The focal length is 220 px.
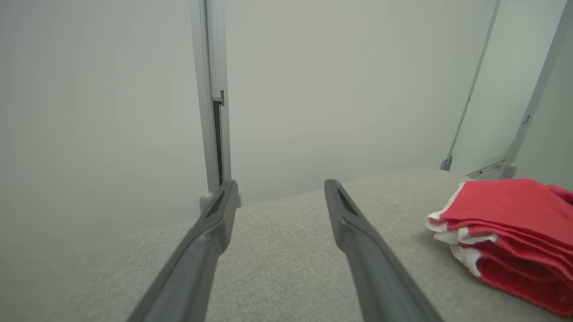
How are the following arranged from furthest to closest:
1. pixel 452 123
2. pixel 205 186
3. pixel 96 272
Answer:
pixel 452 123, pixel 205 186, pixel 96 272

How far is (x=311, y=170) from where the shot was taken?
71.5 centimetres

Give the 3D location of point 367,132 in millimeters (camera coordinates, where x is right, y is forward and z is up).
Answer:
(279, 761, 130)

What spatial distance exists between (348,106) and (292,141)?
0.212 m

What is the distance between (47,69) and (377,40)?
769 millimetres

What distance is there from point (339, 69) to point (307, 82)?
110 millimetres

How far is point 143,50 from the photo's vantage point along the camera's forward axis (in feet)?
1.393

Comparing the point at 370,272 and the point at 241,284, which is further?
the point at 241,284

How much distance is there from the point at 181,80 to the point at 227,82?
98 millimetres

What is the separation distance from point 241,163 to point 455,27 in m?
0.879

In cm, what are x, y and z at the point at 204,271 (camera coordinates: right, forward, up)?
(-2.4, 6.4, -3.0)

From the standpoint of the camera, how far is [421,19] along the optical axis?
2.214 ft

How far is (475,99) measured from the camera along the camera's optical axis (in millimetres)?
953

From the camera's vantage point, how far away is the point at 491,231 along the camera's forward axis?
0.188 meters

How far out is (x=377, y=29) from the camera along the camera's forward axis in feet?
2.039

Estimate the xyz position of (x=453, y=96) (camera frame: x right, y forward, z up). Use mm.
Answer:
(690, 895, 305)

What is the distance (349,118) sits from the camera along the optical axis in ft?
2.301

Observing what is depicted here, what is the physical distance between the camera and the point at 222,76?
496 millimetres

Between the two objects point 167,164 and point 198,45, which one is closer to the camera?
point 198,45

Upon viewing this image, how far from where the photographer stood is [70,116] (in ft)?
1.338

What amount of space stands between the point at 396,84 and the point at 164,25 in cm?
68.6

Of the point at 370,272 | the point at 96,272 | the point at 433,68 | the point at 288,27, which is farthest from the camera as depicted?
the point at 433,68

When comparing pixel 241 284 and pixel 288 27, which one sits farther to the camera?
pixel 288 27
